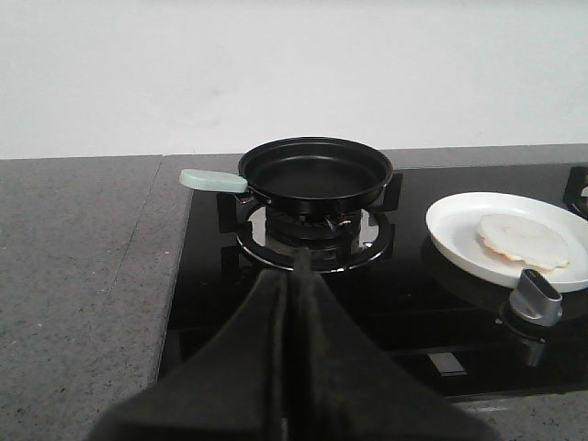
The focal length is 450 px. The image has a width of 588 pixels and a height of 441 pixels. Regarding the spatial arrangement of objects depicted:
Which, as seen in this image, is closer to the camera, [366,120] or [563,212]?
[563,212]

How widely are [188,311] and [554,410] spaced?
0.295 meters

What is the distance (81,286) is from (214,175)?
0.175 m

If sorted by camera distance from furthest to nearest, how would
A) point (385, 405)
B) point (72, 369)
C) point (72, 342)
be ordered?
1. point (72, 342)
2. point (72, 369)
3. point (385, 405)

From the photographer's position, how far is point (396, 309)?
0.410 metres

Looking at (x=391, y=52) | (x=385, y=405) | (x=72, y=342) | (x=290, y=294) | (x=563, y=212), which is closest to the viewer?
(x=385, y=405)

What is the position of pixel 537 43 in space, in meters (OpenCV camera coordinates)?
(0.393, -0.253, 0.734)

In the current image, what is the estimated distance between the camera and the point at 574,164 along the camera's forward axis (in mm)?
739

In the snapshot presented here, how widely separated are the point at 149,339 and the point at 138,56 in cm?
45.5

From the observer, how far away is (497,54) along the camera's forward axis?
2.411 ft

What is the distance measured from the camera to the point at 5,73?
662 mm

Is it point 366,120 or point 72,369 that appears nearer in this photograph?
point 72,369

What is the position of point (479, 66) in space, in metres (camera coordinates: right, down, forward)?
(0.301, -0.218, 0.741)

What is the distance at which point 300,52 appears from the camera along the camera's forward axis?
699 mm

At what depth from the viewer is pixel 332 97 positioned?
0.738 metres

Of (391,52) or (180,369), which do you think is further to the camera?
(391,52)

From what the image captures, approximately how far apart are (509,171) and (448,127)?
0.131m

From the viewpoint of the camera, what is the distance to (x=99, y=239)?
51.6cm

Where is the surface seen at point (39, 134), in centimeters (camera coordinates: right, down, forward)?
(-40.0, -10.2, 71.1)

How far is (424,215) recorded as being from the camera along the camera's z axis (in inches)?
22.57

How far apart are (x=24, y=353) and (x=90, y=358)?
0.180 feet

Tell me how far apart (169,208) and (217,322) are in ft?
0.777

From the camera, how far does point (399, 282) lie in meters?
0.446
